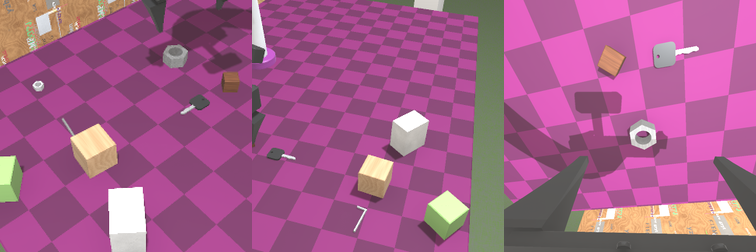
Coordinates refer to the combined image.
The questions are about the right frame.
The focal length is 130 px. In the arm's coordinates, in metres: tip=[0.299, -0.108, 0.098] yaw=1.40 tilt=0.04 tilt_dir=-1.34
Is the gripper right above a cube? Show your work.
Cube: pixel (611, 60)
Going straight down, the gripper lands at: (645, 111)
Offset right in the picture ≈ -0.041 m
Offset up in the picture ≈ 0.070 m
Picture right, in the arm's axes = (cos(yaw), sin(yaw)) = (cos(1.40), sin(1.40)) = (0.170, 0.985)
Picture up, in the arm's axes = (-sin(yaw), cos(yaw)) = (-0.985, 0.170)
Move = offset right × picture right + offset up × picture up = -0.041 × (0.170, 0.985) + 0.070 × (-0.985, 0.170) = (-0.076, -0.028) m
New position = tip + move = (0.299, -0.108) + (-0.076, -0.028) = (0.223, -0.136) m
Distance to move = √((-0.076)² + (-0.028)²) = 0.081 m
Lined up (within 0.02 m)? 0.081 ≥ 0.02, so no
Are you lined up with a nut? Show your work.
Nut: pixel (645, 140)
Going straight down, the gripper lands at: (645, 111)
Offset right in the picture ≈ 0.001 m
Offset up in the picture ≈ -0.048 m
Picture right, in the arm's axes = (cos(yaw), sin(yaw)) = (cos(1.40), sin(1.40)) = (0.170, 0.985)
Picture up, in the arm's axes = (-sin(yaw), cos(yaw)) = (-0.985, 0.170)
Move = offset right × picture right + offset up × picture up = 0.001 × (0.170, 0.985) + (-0.048) × (-0.985, 0.170) = (0.047, -0.007) m
New position = tip + move = (0.299, -0.108) + (0.047, -0.007) = (0.346, -0.115) m
Distance to move = √(0.047² + (-0.007)²) = 0.048 m
Lined up (within 0.02 m)? 0.048 ≥ 0.02, so no
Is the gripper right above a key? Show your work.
Key: pixel (668, 53)
Going straight down, the gripper lands at: (645, 111)
Offset right in the picture ≈ 0.026 m
Offset up in the picture ≈ 0.077 m
Picture right, in the arm's axes = (cos(yaw), sin(yaw)) = (cos(1.40), sin(1.40)) = (0.170, 0.985)
Picture up, in the arm's axes = (-sin(yaw), cos(yaw)) = (-0.985, 0.170)
Move = offset right × picture right + offset up × picture up = 0.026 × (0.170, 0.985) + 0.077 × (-0.985, 0.170) = (-0.071, 0.039) m
New position = tip + move = (0.299, -0.108) + (-0.071, 0.039) = (0.228, -0.069) m
Distance to move = √((-0.071)² + 0.039²) = 0.081 m
Lined up (within 0.02 m)? 0.081 ≥ 0.02, so no
